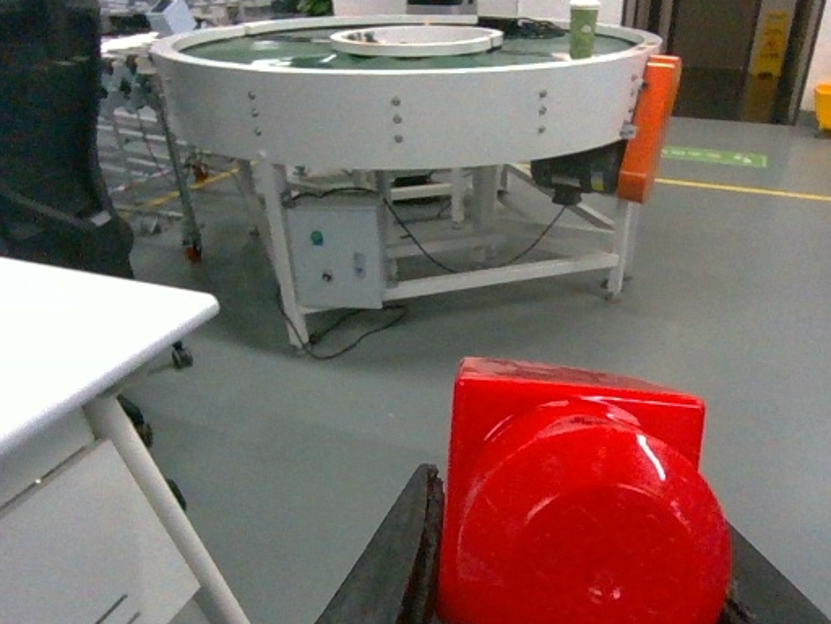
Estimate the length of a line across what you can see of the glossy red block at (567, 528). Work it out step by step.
True span ≈ 3.1 cm
Opposite edges: (445, 518), (730, 543)
Apparent span = √((730 - 445)² + (543 - 518)²) = 286 px
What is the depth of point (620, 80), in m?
1.849
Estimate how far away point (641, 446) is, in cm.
7.0
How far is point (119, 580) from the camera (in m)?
0.791
